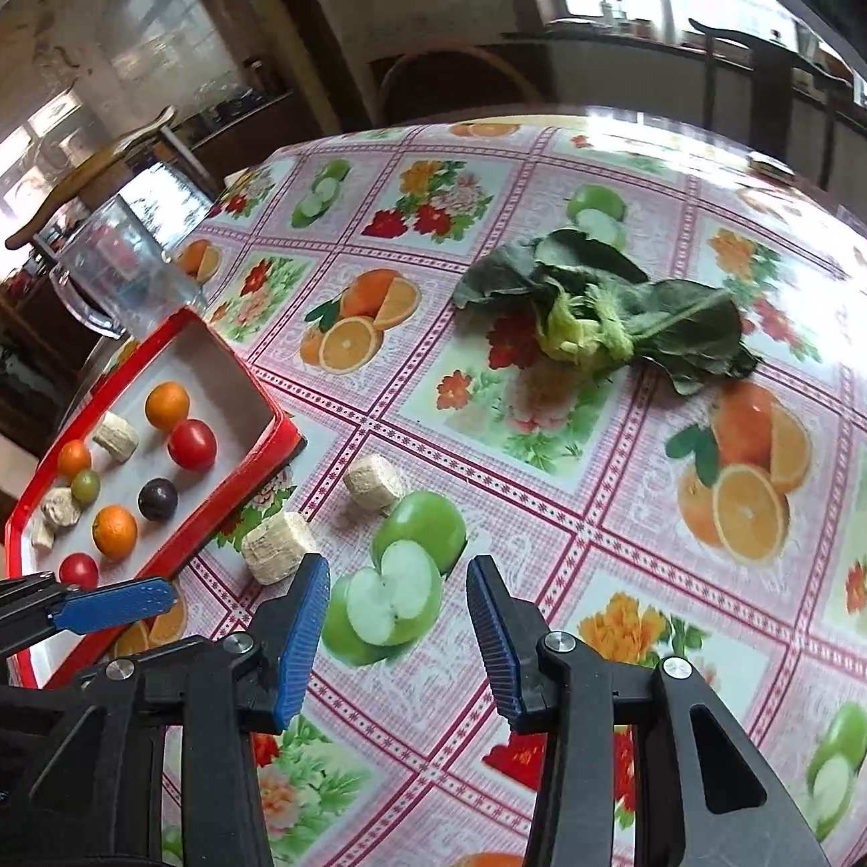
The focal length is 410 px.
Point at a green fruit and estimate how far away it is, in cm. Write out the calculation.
Pixel: (427, 519)
Endpoints: (380, 526), (465, 535)
Span in the image = √((465 - 380)² + (535 - 526)²) = 85 px
Physical span ≈ 4.0 cm
Depth = focal length × physical span / span in the image = 410 × 4.0 / 85 = 19.3 cm
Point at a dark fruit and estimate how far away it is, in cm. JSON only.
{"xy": [157, 501], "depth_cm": 22.1}
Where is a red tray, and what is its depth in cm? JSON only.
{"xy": [179, 537], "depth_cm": 19.3}
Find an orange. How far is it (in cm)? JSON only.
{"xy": [349, 344], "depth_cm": 25.6}
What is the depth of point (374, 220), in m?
0.291
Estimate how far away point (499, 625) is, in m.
0.088
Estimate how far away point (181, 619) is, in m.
0.201
